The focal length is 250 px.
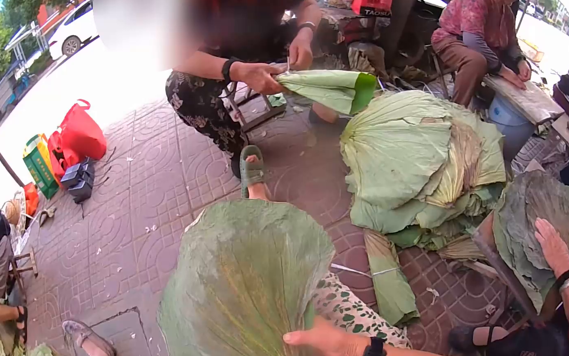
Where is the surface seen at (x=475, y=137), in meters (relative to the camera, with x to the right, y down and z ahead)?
(0.677, -0.166, 0.714)

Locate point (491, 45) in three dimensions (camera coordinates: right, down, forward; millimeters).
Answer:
(981, -713, 808)

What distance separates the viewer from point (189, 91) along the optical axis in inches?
27.71

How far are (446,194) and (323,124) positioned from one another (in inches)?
28.43

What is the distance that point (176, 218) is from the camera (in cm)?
95.5

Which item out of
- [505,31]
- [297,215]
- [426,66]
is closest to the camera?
[297,215]

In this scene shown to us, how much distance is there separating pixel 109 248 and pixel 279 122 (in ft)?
3.354

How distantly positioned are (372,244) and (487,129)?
2.110 feet

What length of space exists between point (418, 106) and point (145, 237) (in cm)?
119.2

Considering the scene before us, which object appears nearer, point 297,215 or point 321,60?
point 297,215

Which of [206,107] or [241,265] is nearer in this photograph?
[241,265]

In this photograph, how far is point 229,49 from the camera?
849 millimetres

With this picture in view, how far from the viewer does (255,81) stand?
0.647 meters

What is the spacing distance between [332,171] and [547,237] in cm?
83.0

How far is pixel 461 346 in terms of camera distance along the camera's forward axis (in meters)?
0.521

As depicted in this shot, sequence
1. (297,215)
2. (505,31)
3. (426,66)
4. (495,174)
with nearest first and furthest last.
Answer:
(297,215) → (495,174) → (505,31) → (426,66)

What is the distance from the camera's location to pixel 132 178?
1157 mm

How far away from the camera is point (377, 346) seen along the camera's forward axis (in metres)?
0.320

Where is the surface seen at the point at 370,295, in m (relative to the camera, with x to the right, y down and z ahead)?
(0.263, 0.375, 0.707)

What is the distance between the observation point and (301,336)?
1.124 feet

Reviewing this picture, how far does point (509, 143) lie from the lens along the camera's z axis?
3.008ft

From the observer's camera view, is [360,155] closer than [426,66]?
Yes

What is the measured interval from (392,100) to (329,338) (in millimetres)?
867
